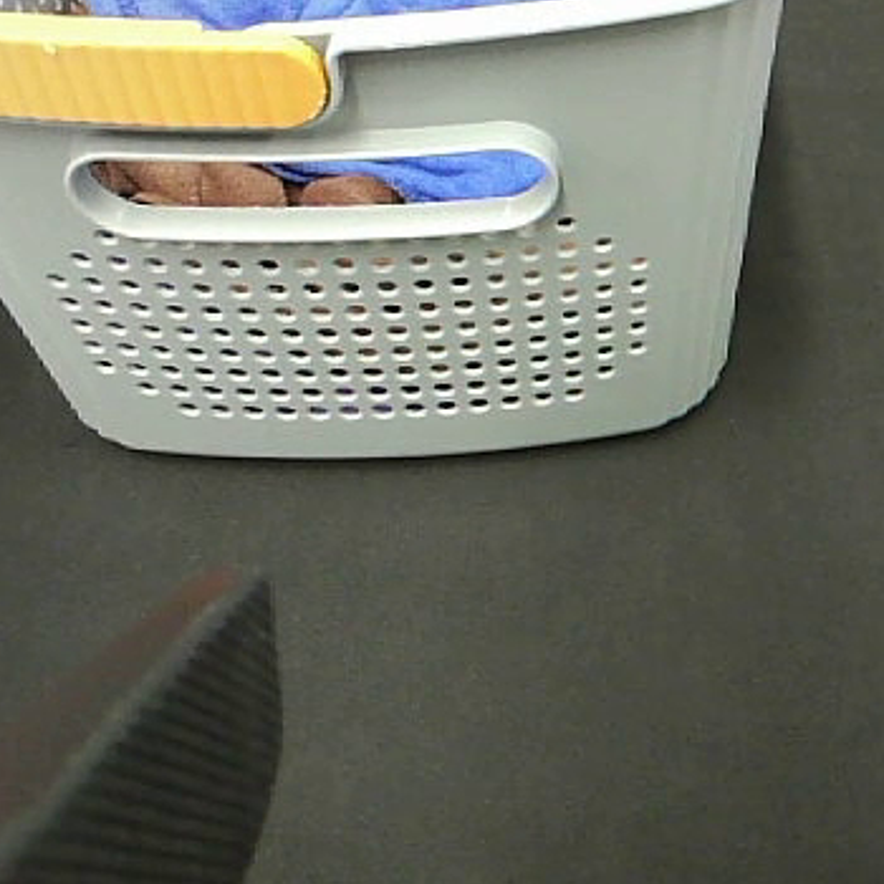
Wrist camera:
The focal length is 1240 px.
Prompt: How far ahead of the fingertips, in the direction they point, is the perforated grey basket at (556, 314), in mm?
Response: 241

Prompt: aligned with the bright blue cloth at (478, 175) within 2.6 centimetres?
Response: No

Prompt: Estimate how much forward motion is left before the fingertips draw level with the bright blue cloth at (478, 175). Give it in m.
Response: 0.317

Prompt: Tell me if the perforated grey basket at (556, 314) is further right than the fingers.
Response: No

